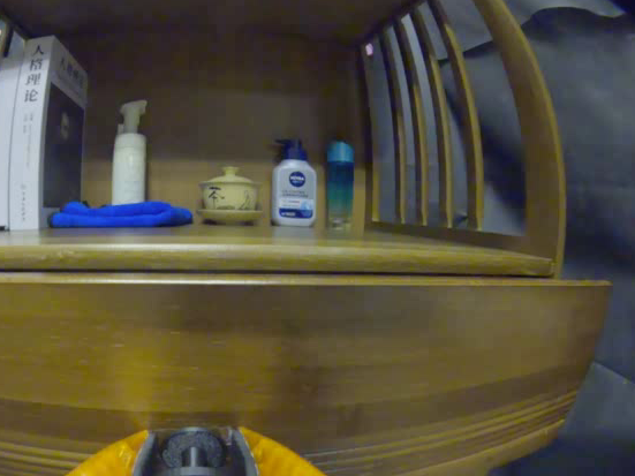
(1) the depth at the point at 285,145, in cm? Roughly is fine.
Solution: 52cm
(2) How far are the slim blue-green bottle at 339,181 and the point at 388,360 from each other, in cm? Roughly is fine.
Solution: 42cm
(3) The blue cap at 293,152 closer than the small lidded ceramic pot at 229,193?
Solution: No
(4) How far away does the slim blue-green bottle at 339,181 sit from the point where this was shot, in cm? Roughly is fine.
Solution: 54cm
(5) Please tell me the depth of the folded blue cloth at 120,213 as seen from the camera. I need it in cm. Roughly is fine.
Solution: 35cm
